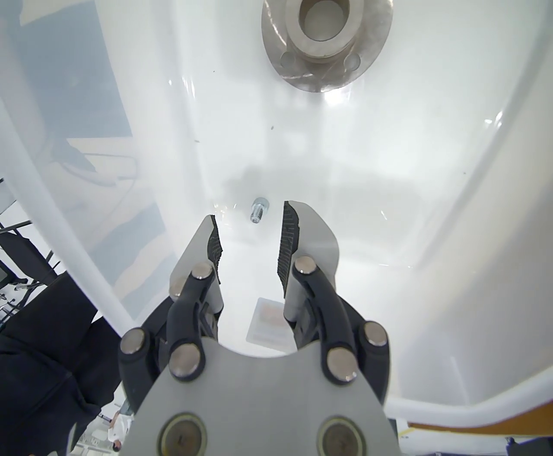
Work out which of the point at column 207, row 185 and the point at column 293, row 33 is closer to the camera.
A. the point at column 207, row 185
B. the point at column 293, row 33
Answer: B. the point at column 293, row 33
Work out which of the point at column 238, row 401 and the point at column 381, row 98 is closer to the camera.
A. the point at column 238, row 401
B. the point at column 381, row 98
Answer: A. the point at column 238, row 401
Work out which of the point at column 175, row 83 and the point at column 201, row 170 is closer to the camera.
A. the point at column 201, row 170
B. the point at column 175, row 83
Answer: B. the point at column 175, row 83
What's the distance to the point at column 324, row 88 from the camera position?
A. 15.2 centimetres
B. 10.2 centimetres
Answer: B. 10.2 centimetres
Please estimate how far the point at column 207, row 185 lies from the point at column 238, row 401.
A. 9.0 centimetres
B. 14.0 centimetres
Answer: B. 14.0 centimetres
How long would a straight line from the point at column 324, row 88 to the point at column 201, row 170 be?
A. 10.0 centimetres
B. 5.5 centimetres
Answer: A. 10.0 centimetres
